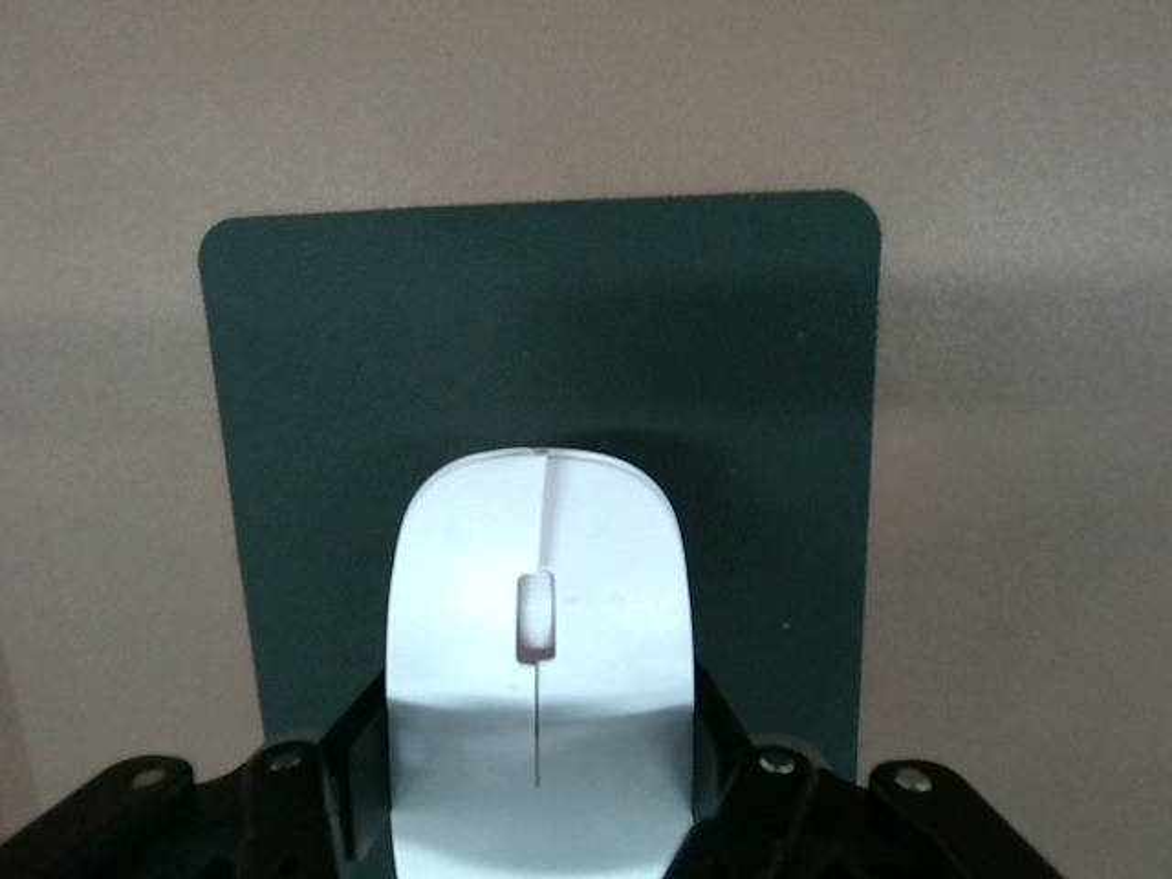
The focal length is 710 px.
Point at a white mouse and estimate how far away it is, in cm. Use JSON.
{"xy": [539, 621], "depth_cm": 12.3}
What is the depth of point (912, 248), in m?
0.164
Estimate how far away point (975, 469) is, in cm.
17.3
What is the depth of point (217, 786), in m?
0.110
